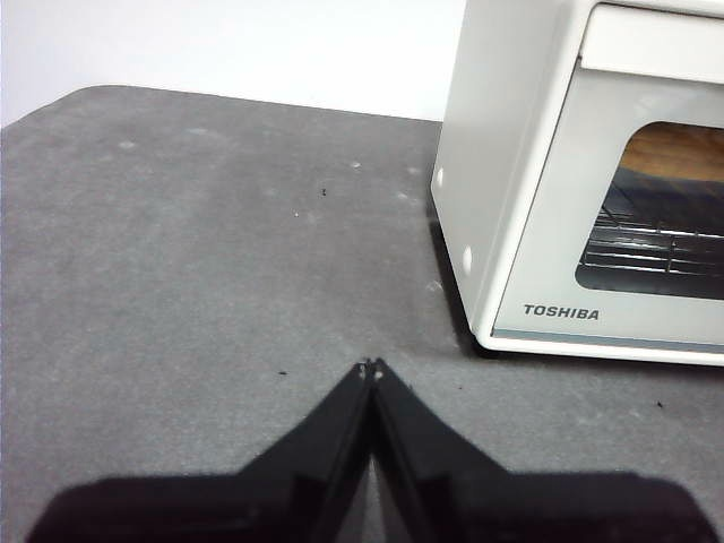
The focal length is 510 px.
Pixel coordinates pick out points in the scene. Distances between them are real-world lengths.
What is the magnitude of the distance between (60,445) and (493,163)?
249 millimetres

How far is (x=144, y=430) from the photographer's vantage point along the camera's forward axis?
0.246 metres

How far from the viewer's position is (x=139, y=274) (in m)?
0.347

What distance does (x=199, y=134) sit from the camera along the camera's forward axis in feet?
1.890

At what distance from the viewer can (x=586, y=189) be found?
0.232 metres

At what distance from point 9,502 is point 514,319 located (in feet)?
0.801

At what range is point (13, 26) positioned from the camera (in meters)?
0.657

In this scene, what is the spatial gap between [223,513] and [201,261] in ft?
1.090

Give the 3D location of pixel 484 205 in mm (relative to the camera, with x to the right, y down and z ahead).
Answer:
(63, -37, 282)

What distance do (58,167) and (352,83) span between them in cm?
38.0

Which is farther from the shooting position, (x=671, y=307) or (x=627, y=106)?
(x=671, y=307)

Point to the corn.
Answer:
(680,154)

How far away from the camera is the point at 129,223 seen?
399 millimetres

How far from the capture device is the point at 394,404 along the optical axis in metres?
0.103

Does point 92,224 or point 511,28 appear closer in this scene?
point 511,28

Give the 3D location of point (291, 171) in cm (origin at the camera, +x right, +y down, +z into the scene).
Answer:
(-8.0, -10.2, 51.7)

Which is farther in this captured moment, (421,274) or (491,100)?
(421,274)

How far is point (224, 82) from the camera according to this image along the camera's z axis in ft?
2.279
